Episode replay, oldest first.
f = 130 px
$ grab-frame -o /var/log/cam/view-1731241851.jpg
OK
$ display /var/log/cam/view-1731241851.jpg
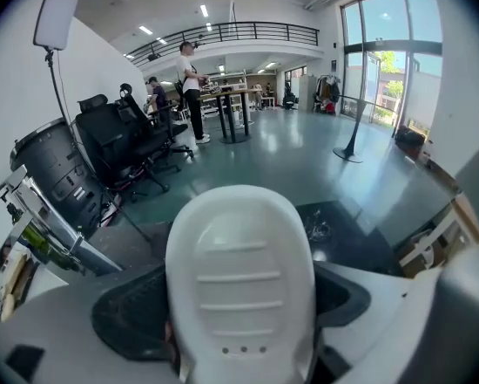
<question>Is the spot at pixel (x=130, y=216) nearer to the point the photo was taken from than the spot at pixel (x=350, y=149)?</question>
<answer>Yes.</answer>
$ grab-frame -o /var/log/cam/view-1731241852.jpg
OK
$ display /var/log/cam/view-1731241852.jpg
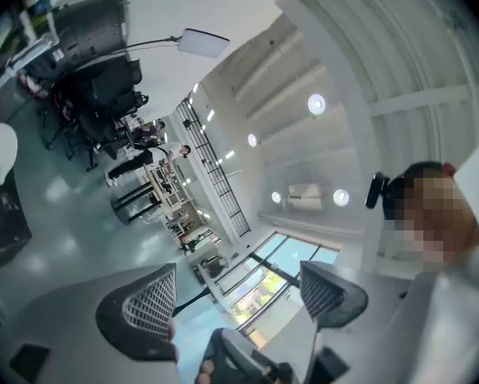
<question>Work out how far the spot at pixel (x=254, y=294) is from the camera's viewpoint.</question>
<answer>4.53 m.</answer>
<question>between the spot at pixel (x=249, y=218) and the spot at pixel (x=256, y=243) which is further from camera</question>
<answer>The spot at pixel (x=249, y=218).</answer>
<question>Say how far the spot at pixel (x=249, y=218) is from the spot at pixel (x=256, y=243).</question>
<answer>1.64 m.</answer>
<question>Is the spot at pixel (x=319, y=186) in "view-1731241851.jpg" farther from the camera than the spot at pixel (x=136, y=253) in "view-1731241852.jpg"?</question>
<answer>No.</answer>
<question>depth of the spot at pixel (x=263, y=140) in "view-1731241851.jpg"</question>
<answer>2.15 m.</answer>
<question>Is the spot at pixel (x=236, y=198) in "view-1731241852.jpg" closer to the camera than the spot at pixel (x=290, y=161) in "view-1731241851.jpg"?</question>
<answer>No.</answer>
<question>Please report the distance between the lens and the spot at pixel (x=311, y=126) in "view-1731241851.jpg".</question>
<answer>2.78 m.</answer>
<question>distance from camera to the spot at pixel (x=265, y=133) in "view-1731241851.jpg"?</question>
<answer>2.47 m.</answer>
